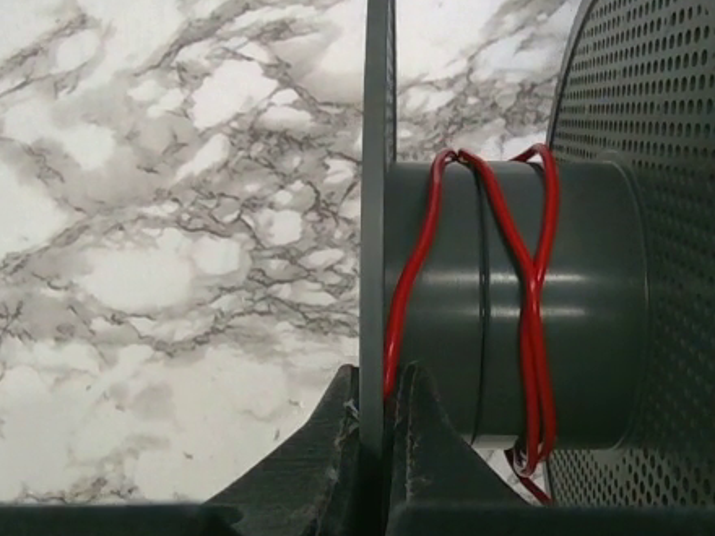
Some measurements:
Query: Which of pixel (47,496) and pixel (645,294) is the camera farther from? Format: JSON
Result: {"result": "pixel (47,496)"}
Query: Give me the depth of pixel (511,116). (Unit: cm) Format: JSON
Result: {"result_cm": 38.2}
Query: Can you tell me whether pixel (624,286) or pixel (75,91) is closer to the camera? Format: JSON
Result: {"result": "pixel (624,286)"}
